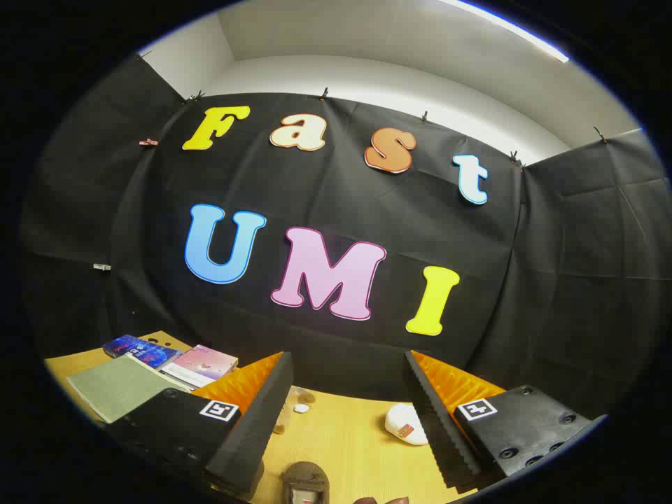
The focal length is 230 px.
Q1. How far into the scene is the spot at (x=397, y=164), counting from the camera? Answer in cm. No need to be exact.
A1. 84 centimetres

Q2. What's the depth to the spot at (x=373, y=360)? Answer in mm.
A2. 740 millimetres

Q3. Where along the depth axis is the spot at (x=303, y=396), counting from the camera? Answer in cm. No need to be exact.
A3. 51 centimetres

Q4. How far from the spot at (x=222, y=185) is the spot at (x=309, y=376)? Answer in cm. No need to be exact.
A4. 94 centimetres

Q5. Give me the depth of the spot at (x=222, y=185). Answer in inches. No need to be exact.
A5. 33 inches

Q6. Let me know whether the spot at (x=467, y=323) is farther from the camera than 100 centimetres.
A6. no

